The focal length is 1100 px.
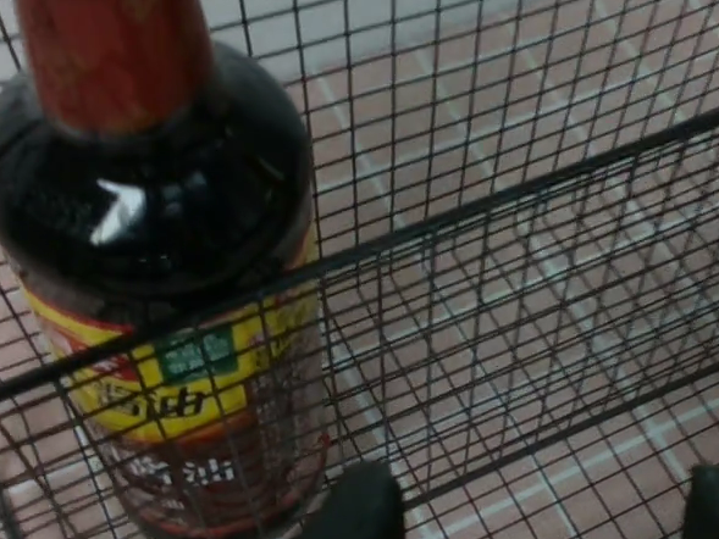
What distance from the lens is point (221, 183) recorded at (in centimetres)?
21.9

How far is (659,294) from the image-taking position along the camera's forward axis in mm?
445

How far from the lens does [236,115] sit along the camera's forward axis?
222 mm

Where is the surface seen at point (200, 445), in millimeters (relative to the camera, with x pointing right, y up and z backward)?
(-39, -44, -281)

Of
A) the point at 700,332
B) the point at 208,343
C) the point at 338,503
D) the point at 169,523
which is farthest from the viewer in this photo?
the point at 700,332

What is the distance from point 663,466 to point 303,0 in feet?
0.766

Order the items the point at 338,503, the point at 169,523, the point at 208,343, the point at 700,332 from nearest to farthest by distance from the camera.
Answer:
the point at 338,503 < the point at 208,343 < the point at 169,523 < the point at 700,332

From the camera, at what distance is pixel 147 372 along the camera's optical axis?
9.71 inches

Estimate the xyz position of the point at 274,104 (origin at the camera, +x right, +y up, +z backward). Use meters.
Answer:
(-0.017, 0.034, -0.235)

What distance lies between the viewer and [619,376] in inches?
16.67

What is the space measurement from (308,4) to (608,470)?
22.1 centimetres

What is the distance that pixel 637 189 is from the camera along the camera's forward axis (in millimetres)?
486

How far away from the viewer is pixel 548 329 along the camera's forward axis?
0.437m

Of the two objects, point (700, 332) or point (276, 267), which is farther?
point (700, 332)

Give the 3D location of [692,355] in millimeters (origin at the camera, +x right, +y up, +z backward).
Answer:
(132, -34, -426)

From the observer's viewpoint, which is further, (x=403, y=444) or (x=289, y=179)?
(x=403, y=444)

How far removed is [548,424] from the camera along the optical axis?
40.9 centimetres

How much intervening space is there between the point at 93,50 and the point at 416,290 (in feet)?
0.905

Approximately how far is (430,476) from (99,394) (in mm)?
170

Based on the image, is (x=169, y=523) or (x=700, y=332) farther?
(x=700, y=332)

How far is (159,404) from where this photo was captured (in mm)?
259

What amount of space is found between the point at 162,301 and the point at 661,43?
1.213ft

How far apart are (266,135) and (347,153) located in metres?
0.262
